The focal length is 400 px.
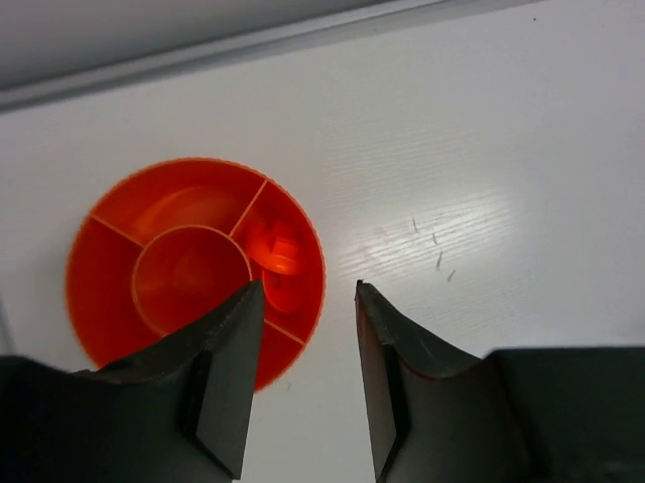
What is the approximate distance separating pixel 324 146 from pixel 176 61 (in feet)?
0.464

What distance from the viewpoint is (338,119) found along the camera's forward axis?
1.135 feet

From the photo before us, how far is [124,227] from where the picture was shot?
0.265 m

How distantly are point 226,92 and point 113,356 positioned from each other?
0.732 feet

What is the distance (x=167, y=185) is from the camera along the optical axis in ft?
0.883

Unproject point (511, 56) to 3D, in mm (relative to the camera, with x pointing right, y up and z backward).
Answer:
(178, 178, -376)

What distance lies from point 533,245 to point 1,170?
454 millimetres

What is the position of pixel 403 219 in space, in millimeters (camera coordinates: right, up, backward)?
(68, 20, -350)

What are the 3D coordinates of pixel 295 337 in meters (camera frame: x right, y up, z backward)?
(-0.018, -0.058, -0.238)

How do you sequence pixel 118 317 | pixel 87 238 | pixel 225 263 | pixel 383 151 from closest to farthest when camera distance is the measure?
pixel 87 238
pixel 118 317
pixel 225 263
pixel 383 151

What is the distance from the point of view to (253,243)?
270mm

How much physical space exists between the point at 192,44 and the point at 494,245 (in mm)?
322

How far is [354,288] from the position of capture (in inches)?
13.36

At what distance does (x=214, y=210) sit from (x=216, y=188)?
23mm

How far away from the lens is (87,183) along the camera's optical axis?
1.019ft

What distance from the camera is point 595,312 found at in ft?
1.228

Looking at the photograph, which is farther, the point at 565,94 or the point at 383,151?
the point at 565,94

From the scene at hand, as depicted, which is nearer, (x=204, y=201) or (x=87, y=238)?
(x=87, y=238)

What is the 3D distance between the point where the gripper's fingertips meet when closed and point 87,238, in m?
0.153

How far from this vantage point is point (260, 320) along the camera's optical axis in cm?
14.1

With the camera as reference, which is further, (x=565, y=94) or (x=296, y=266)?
(x=565, y=94)

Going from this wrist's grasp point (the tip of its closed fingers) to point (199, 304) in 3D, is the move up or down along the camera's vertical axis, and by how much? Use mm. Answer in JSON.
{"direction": "down", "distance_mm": 29}

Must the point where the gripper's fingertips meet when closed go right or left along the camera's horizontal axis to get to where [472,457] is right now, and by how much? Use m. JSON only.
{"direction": "right", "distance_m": 0.022}

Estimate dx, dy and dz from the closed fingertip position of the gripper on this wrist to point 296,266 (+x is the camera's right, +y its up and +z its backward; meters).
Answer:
(-0.013, 0.002, -0.121)

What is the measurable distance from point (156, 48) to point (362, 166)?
20.5 centimetres

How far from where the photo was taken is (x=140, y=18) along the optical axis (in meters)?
0.306

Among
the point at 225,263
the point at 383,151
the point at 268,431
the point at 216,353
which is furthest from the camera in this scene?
the point at 383,151
